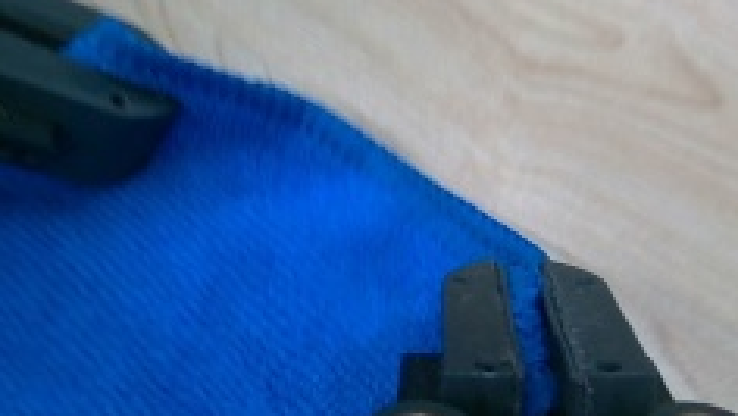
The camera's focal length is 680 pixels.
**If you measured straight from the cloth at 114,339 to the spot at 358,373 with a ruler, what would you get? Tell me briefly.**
The cloth at 114,339 and the spot at 358,373 sit about 39 mm from each other.

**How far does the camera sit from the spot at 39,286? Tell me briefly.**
The camera is separated from the spot at 39,286 by 116 mm.

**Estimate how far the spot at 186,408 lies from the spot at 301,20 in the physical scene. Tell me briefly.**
The 3D distance between the spot at 301,20 and the spot at 186,408 comes to 99 mm.

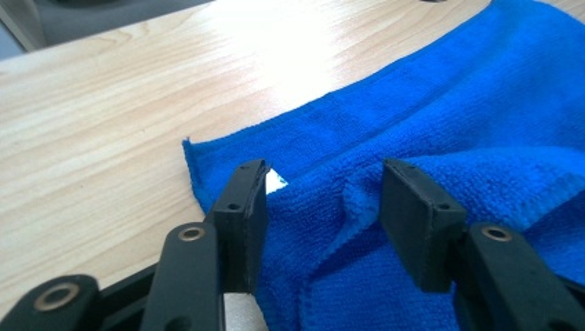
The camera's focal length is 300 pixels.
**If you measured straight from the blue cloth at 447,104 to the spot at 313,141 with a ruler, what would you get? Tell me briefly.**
The blue cloth at 447,104 and the spot at 313,141 sit about 71 mm from each other.

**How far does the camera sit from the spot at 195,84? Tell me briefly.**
The camera is separated from the spot at 195,84 by 193 mm.

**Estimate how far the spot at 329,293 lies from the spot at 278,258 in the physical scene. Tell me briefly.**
The 3D distance between the spot at 278,258 and the spot at 329,293 comes to 20 mm.

